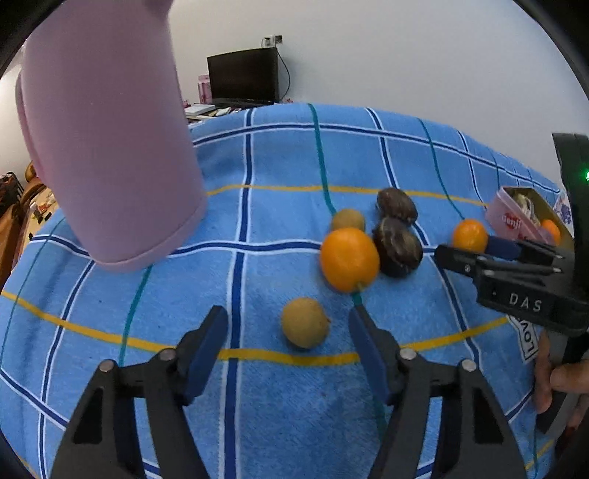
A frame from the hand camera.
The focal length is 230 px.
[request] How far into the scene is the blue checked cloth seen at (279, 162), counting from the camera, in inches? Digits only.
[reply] 8.9
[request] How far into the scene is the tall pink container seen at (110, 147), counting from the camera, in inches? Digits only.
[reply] 3.6
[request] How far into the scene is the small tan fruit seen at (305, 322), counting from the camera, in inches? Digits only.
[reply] 4.3
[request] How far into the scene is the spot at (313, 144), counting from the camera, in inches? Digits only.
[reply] 8.8
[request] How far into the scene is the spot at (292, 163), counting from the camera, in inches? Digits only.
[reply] 8.8
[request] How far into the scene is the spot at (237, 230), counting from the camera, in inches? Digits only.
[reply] 6.9
